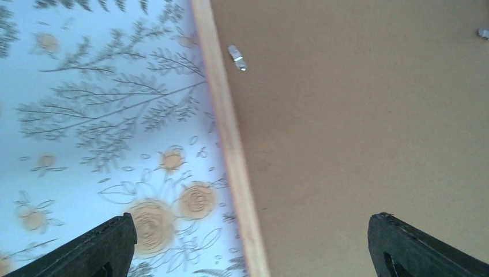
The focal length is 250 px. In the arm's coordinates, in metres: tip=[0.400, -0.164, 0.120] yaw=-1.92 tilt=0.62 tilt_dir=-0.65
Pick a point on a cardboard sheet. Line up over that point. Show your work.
Cardboard sheet: pixel (360, 95)
Spot straight below the gripper: (222, 201)
Gap right in the image ≈ 0.132 m
Gap up in the image ≈ 0.095 m
Image right, in the arm's axes = (cos(yaw), sin(yaw)) = (cos(-1.92), sin(-1.92)) = (-0.342, -0.940)
Image up, in the arm's axes = (-sin(yaw), cos(yaw)) = (0.940, -0.342)
Move = gap right * image right + gap up * image up = 0.132 * (-0.342, -0.940) + 0.095 * (0.940, -0.342) = (0.044, -0.157) m
Target = tip + move = (0.400, -0.164) + (0.044, -0.157) = (0.444, -0.321) m
Distance to move = sqrt(0.044^2 + (-0.157)^2) = 0.163 m
Lined up already (within 0.02 m)? 0.163 >= 0.02, so no
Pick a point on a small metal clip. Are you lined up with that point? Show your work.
Small metal clip: pixel (233, 50)
Spot straight below the gripper: (222, 201)
Gap right in the image ≈ 0.009 m
Gap up in the image ≈ 0.129 m
Image right, in the arm's axes = (cos(yaw), sin(yaw)) = (cos(-1.92), sin(-1.92)) = (-0.342, -0.940)
Image up, in the arm's axes = (-sin(yaw), cos(yaw)) = (0.940, -0.342)
Move = gap right * image right + gap up * image up = 0.009 * (-0.342, -0.940) + 0.129 * (0.940, -0.342) = (0.118, -0.053) m
Target = tip + move = (0.400, -0.164) + (0.118, -0.053) = (0.518, -0.217) m
Distance to move = sqrt(0.118^2 + (-0.053)^2) = 0.129 m
Lined up (within 0.02 m)? 0.129 >= 0.02, so no
